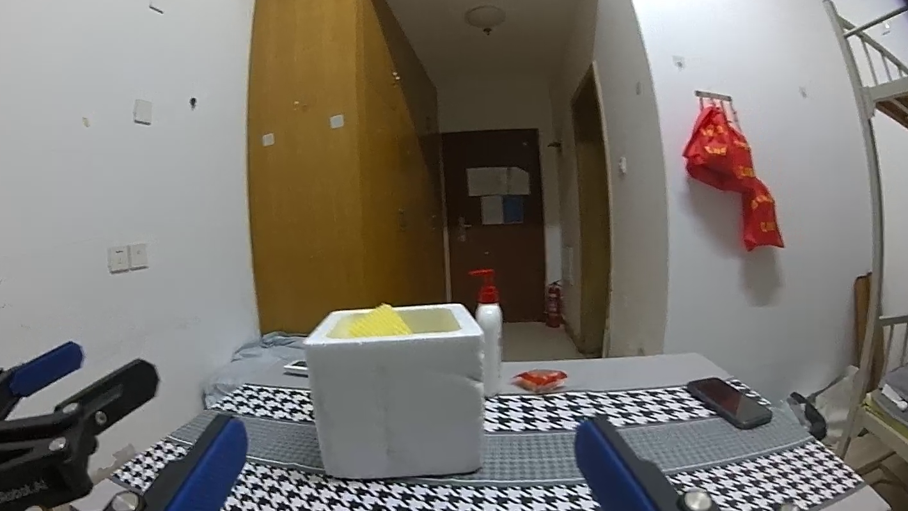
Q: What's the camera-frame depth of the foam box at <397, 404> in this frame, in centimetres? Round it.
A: Maybe 39 centimetres.
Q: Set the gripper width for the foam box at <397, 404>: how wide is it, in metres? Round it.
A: Looks like 0.17 metres.
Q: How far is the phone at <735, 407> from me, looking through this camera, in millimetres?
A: It's roughly 411 millimetres from the lens.
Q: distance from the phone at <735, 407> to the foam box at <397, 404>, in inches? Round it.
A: 19 inches
